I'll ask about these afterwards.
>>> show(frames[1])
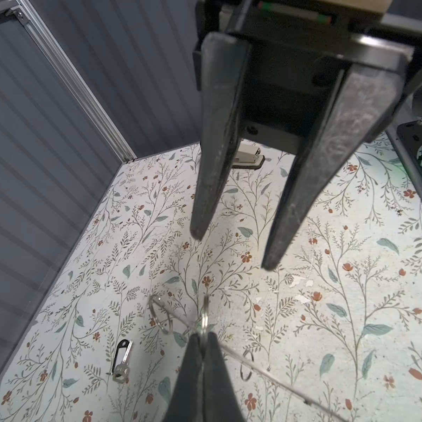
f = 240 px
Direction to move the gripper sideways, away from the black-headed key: right.
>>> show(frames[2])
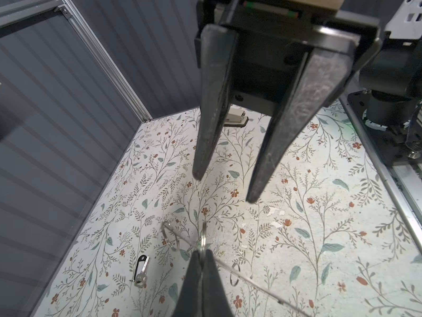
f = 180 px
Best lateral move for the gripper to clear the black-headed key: right.
